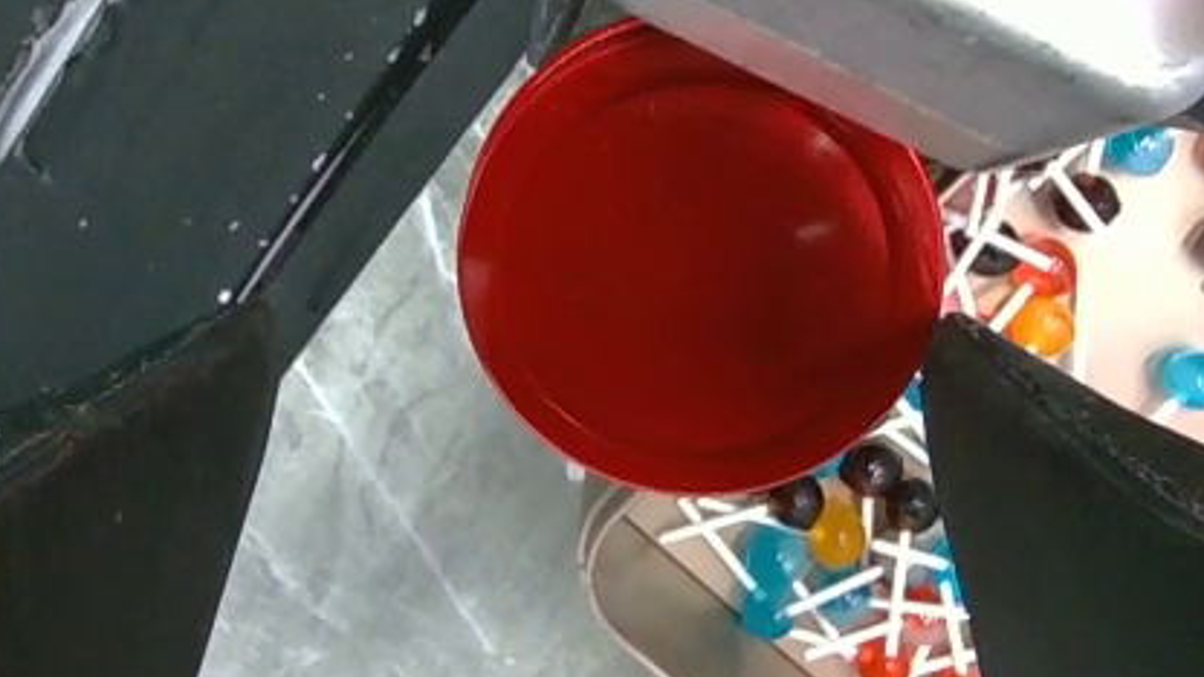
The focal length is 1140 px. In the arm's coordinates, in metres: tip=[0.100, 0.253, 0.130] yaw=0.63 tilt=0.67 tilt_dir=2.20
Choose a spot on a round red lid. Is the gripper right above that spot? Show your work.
Round red lid: at (701, 258)
Spot straight below the gripper: (590, 338)
Gap right in the image ≈ 0.015 m
Gap up in the image ≈ 0.012 m
Image right, in the arm's axes = (cos(yaw), sin(yaw)) = (cos(0.63), sin(0.63)) = (0.808, 0.589)
Image up, in the arm's axes = (-sin(yaw), cos(yaw)) = (-0.589, 0.808)
Move = gap right × image right + gap up × image up = 0.015 × (0.808, 0.589) + 0.012 × (-0.589, 0.808) = (0.005, 0.019) m
New position = tip + move = (0.100, 0.253) + (0.005, 0.019) = (0.105, 0.272) m
Length of the move = √(0.005² + 0.019²) = 0.01965 m
Lined up (within 0.02 m)? 0.01965 < 0.02, so yes
